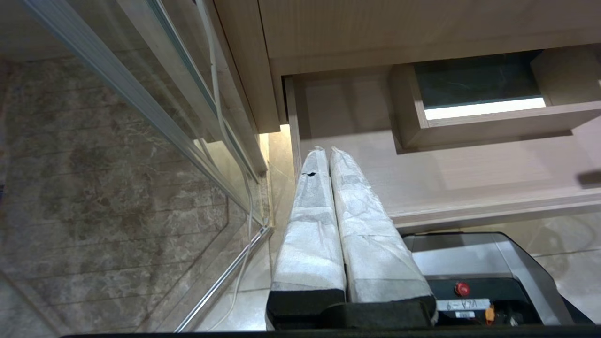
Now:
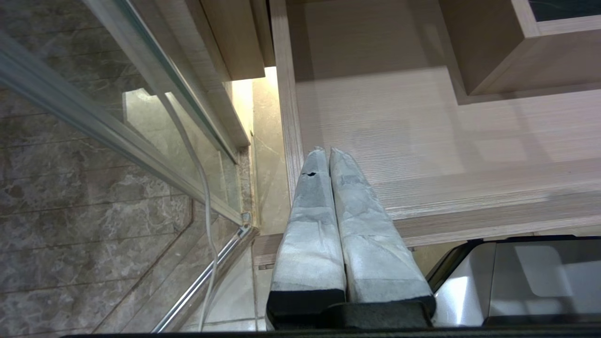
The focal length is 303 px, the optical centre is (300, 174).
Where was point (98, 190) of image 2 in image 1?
[161, 201]
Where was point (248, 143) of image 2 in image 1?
[266, 169]
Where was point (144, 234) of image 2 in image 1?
[195, 231]
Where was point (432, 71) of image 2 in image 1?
[382, 132]
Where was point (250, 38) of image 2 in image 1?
[274, 114]
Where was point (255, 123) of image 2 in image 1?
[270, 153]
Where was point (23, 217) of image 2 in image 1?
[111, 220]
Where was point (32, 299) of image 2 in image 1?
[123, 274]
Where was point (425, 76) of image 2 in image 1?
[379, 135]
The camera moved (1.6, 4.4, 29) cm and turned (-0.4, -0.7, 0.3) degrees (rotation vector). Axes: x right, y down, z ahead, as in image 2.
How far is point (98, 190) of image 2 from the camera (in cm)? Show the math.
Match in image 1: (161, 201)
Lens distortion: small
With the camera's turn undone = (161, 201) rotated by (0.4, 0.7, -0.3) degrees = (166, 199)
Disparity in x = 166 - 98 = 68 px
Pixels from centre = 166 - 300 = -134 px
Depth = (focal length * move right - pixels from centre * move ahead) / disparity = (303 * 1.6 - (-134) * 29) / 68 = (484.8 - (-3886)) / 68 = 4370.8 / 68 = 64.3 cm
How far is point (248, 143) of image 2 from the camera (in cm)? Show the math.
Match in image 1: (266, 169)
Lens distortion: small
With the camera's turn undone = (266, 169) rotated by (0.4, 0.7, -0.3) degrees = (270, 167)
Disparity in y = 167 - 143 = 24 px
Pixels from centre = 167 - 174 = -7 px
Depth = (focal length * move down - pixels from centre * move ahead) / disparity = (303 * 4.4 - (-7) * 29) / 24 = (1333.2 - (-203)) / 24 = 1536.2 / 24 = 64.0 cm
